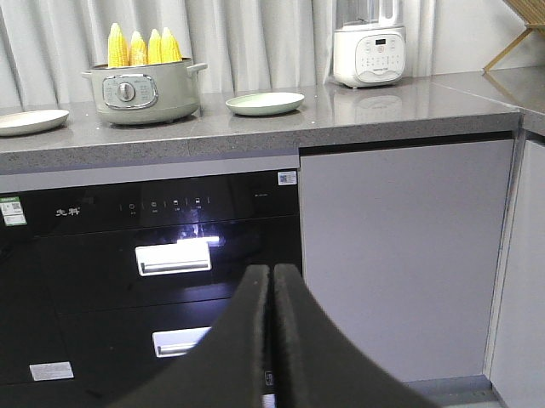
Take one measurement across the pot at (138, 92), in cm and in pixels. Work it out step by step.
Actual span ≈ 23.4 cm
Edge pixels: (94, 96), (197, 88)
Apparent span = sqrt((197 - 94)^2 + (96 - 88)^2) = 103 px
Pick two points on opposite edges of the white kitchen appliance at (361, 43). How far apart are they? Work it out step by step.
Actual span ≈ 20.9 cm
Edge pixels: (334, 43), (404, 43)
Apparent span = 404 - 334 = 70 px
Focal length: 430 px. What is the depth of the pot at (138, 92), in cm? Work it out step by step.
Depth = focal length * actual span / apparent span = 430 * 23.4 / 103 = 97.7 cm
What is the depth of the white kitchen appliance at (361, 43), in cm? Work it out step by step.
Depth = focal length * actual span / apparent span = 430 * 20.9 / 70 = 128.4 cm
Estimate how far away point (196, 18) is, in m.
1.394
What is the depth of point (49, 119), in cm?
100.6
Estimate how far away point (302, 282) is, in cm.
10.4
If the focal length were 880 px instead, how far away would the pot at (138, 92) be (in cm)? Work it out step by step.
Depth = focal length * actual span / apparent span = 880 * 23.4 / 103 = 199.9 cm
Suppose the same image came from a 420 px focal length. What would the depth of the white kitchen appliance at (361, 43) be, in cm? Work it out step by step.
Depth = focal length * actual span / apparent span = 420 * 20.9 / 70 = 125.4 cm
